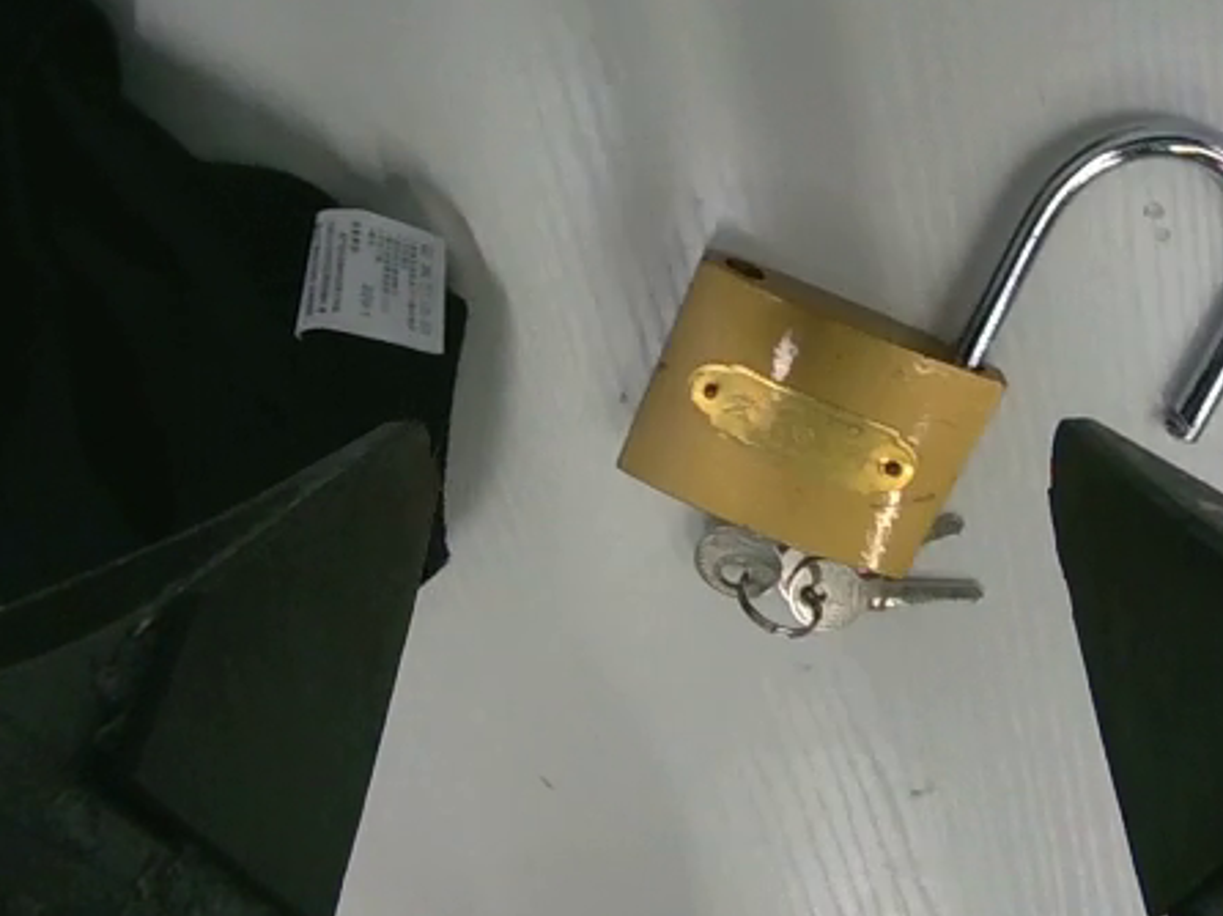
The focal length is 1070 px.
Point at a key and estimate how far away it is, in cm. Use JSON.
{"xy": [832, 593], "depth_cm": 24.4}
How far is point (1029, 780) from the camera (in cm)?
25.7
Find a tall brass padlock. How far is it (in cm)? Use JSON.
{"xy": [802, 415], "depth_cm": 21.5}
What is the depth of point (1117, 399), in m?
0.225
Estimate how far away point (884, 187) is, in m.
0.216
